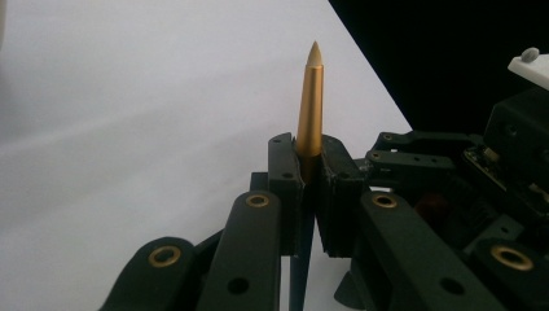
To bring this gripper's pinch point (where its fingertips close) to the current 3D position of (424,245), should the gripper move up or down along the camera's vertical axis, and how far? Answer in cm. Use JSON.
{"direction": "down", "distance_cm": 1.7}

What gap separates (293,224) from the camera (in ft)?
0.268

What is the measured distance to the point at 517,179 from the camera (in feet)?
0.473

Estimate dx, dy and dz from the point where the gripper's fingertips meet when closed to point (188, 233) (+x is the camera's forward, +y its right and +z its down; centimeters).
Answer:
(4.3, -5.8, 4.1)

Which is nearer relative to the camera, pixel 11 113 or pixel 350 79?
pixel 11 113

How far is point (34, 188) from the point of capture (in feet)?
0.388

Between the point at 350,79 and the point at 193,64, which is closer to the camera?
the point at 193,64

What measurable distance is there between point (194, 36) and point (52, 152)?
13.8 cm

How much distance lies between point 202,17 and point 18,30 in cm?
13.2

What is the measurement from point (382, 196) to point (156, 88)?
156mm

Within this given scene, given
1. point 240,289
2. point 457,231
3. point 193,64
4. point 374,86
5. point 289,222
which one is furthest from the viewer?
point 374,86

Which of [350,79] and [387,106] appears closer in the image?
[350,79]

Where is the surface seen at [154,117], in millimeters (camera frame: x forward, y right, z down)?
(170, -73, -23)

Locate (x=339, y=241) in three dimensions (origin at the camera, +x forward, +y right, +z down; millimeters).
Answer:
(85, 20, 26)

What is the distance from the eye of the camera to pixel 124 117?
157mm

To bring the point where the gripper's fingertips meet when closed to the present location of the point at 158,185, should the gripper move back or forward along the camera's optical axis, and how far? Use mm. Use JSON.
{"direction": "forward", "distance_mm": 43}

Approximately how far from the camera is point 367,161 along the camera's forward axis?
159 millimetres

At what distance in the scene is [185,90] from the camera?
7.64 inches

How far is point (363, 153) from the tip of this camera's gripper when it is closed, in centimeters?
24.1

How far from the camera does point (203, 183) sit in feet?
0.573

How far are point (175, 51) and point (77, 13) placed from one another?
2.34 inches

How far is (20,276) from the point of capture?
4.15 inches

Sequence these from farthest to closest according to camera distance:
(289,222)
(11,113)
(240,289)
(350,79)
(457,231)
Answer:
(350,79) > (457,231) > (11,113) > (289,222) > (240,289)

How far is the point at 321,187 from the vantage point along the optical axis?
0.297 ft

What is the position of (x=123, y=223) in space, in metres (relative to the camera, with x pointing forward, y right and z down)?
(0.135, -0.073, 0.033)

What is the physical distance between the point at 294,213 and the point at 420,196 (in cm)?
11.9

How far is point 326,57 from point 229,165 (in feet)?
0.827
